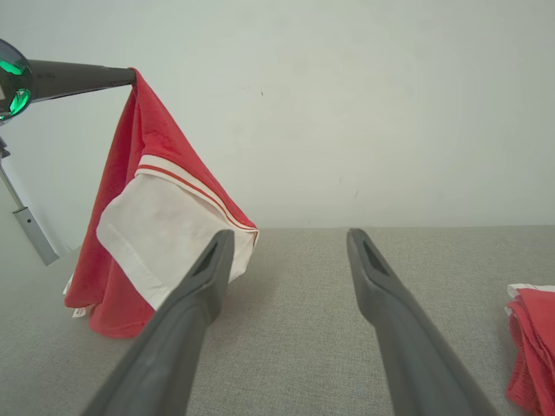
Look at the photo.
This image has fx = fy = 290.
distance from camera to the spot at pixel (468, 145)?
approximately 50.7cm
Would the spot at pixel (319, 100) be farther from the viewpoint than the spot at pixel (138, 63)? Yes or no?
no
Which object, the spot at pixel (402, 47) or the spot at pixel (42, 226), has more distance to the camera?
the spot at pixel (42, 226)
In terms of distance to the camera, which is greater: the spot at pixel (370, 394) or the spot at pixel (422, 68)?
the spot at pixel (422, 68)
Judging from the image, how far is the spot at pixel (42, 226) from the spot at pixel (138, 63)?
approximately 72.7cm
